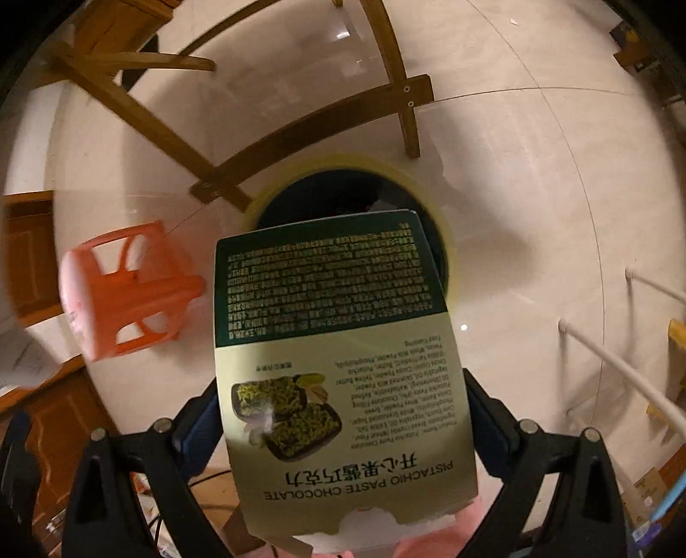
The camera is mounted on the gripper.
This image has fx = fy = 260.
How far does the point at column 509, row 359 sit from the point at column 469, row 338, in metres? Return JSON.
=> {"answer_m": 0.115}
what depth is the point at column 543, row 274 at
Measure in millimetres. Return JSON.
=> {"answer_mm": 419}
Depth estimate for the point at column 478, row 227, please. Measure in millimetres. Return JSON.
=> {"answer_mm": 434}
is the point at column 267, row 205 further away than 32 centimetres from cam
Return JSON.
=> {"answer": false}
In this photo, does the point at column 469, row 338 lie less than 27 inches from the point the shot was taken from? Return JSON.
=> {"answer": true}
